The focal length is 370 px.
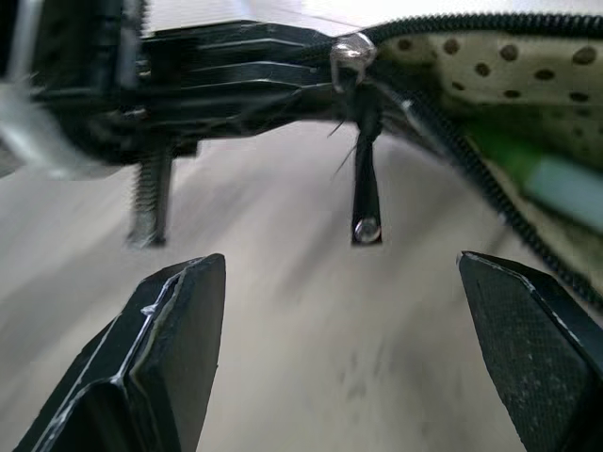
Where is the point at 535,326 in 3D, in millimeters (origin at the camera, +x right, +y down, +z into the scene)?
(44, 19, 68)

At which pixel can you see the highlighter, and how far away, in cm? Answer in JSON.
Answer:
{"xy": [557, 178], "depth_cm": 9.4}

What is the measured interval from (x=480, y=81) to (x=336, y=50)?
3.7 centimetres

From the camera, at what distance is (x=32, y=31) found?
0.094 m

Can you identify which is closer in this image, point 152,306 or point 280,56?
point 152,306

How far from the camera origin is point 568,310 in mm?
65

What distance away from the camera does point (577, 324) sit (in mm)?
62

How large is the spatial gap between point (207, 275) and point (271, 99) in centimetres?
5.9

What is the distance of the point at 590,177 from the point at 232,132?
0.104 m

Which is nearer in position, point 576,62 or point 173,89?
point 576,62

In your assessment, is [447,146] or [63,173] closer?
[447,146]

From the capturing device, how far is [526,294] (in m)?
0.071

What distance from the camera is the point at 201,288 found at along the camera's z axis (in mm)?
79

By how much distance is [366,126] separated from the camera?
10.9cm

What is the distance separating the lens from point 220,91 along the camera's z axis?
114 millimetres

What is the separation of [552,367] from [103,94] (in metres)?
0.125

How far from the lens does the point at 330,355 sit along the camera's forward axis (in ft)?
0.513

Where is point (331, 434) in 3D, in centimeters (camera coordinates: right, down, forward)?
(1.3, 8.0, 14.2)
